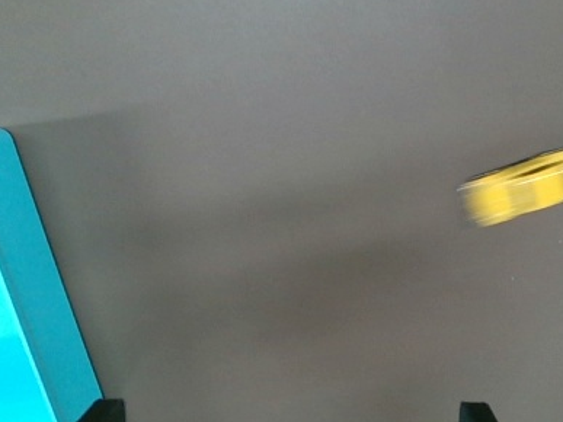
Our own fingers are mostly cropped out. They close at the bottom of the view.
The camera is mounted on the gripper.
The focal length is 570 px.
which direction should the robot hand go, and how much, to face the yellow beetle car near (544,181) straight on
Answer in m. right 0.214 m, then up 0.046 m
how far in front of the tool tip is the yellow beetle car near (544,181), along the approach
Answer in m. about 0.378 m
